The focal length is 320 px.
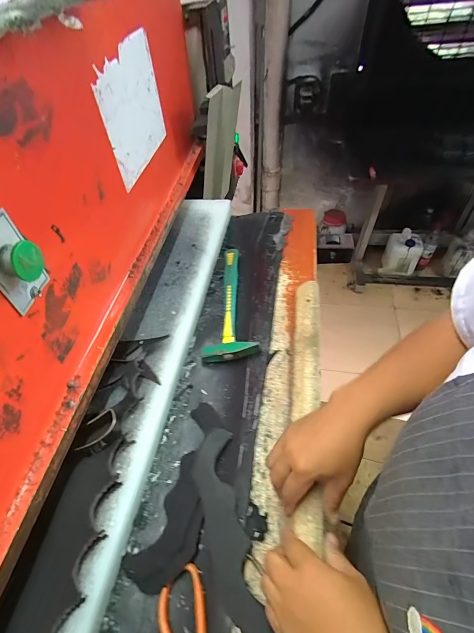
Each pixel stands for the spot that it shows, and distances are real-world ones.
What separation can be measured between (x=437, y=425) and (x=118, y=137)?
1.824 feet

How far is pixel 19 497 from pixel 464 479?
0.409 metres

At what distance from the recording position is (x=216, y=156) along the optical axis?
860 millimetres

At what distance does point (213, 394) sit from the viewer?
512 mm

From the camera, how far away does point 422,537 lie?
0.680 ft

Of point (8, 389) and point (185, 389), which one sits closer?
point (8, 389)

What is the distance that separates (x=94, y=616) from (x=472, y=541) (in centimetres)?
36.6

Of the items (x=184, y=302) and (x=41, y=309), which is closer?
(x=41, y=309)

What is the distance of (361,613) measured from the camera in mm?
243

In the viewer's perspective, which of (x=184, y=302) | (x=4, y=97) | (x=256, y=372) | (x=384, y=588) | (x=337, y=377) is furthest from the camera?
(x=337, y=377)

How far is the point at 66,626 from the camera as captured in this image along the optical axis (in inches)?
11.55

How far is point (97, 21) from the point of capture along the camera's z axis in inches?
16.77

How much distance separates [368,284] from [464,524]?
6.578 ft

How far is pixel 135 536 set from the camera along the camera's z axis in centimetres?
38.0

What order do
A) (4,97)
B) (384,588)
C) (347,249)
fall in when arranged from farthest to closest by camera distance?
(347,249) → (4,97) → (384,588)

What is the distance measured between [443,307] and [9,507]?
2159 millimetres

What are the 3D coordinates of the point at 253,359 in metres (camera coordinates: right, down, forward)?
(0.027, 0.075, 0.538)

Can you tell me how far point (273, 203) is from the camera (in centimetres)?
210.6

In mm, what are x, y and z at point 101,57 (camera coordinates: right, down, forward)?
(-186, -349, 455)

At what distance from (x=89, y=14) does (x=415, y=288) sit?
2.039 metres

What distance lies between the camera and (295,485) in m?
0.333

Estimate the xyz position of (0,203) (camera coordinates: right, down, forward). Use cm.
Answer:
(-22.7, -10.6, 30.4)
